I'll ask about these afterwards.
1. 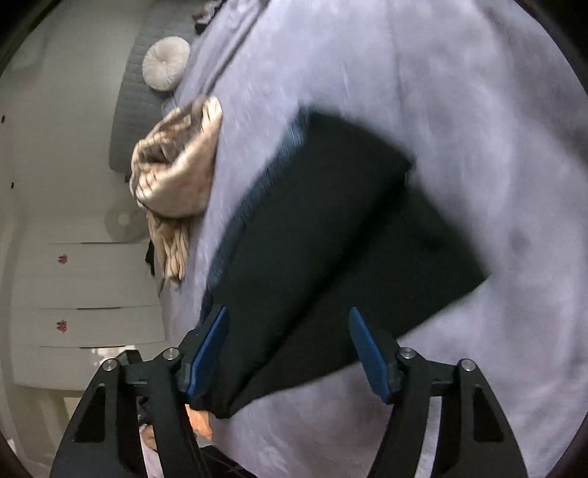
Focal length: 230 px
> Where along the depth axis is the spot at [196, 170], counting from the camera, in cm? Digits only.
35.8
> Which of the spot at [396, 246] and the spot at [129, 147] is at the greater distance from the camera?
spot at [129, 147]
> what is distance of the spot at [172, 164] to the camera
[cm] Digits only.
34.4
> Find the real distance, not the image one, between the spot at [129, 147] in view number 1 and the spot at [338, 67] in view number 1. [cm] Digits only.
191.2
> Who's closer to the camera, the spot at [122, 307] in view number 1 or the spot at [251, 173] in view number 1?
spot at [251, 173] in view number 1
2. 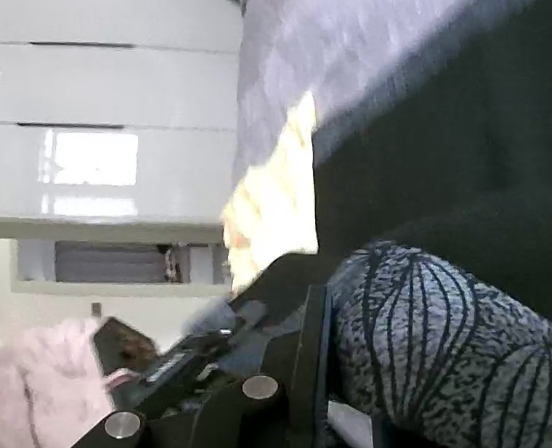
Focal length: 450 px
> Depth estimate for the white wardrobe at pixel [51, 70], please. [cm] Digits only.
163.8
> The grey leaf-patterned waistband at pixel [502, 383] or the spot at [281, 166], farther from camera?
spot at [281, 166]
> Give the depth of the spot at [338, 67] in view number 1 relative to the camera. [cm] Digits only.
13.8
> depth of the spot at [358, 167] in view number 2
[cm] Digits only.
40.0
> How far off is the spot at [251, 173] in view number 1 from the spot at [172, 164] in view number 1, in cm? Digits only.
20.5
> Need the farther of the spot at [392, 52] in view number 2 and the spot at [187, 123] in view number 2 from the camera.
spot at [187, 123] in view number 2
